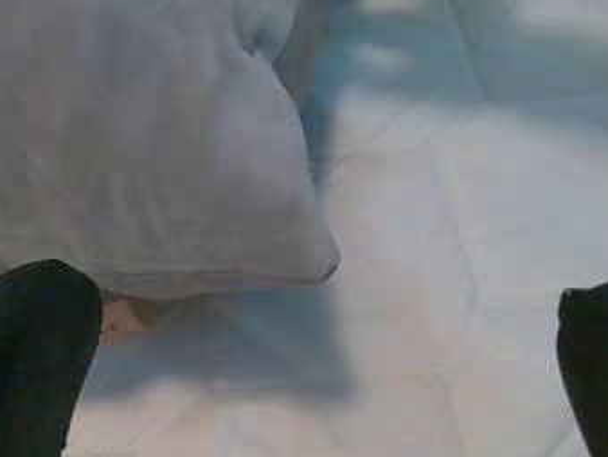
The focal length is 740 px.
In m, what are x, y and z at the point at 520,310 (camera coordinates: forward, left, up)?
(0.285, -0.083, -0.032)

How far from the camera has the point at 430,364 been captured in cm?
27.4

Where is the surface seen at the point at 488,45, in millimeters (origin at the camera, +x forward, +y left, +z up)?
(362, -88, 88)

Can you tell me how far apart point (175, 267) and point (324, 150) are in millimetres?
149

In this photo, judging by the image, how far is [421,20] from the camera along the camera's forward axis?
37.6 centimetres

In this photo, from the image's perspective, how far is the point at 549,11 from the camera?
369 mm

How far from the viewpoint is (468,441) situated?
26.0 cm

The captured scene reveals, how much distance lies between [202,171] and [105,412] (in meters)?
0.131

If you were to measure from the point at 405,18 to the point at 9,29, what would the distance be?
23.1 cm

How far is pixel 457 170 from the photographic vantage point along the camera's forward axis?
32.2 cm

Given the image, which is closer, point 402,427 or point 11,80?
point 11,80

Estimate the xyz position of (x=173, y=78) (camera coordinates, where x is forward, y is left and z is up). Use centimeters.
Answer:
(18.8, 3.3, 3.8)

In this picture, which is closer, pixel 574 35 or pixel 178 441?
pixel 178 441

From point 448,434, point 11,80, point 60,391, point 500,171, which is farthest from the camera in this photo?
point 500,171

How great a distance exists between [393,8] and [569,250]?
0.525 ft

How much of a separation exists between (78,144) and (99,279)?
0.137ft

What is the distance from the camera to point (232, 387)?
27.5 centimetres

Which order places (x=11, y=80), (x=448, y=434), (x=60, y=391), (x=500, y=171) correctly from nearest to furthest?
(x=60, y=391)
(x=11, y=80)
(x=448, y=434)
(x=500, y=171)

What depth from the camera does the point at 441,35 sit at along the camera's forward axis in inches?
14.53

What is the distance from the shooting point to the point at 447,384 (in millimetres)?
270

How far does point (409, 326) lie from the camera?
283 mm

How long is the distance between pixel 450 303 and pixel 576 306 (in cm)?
19.0

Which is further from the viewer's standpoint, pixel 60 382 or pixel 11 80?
pixel 11 80
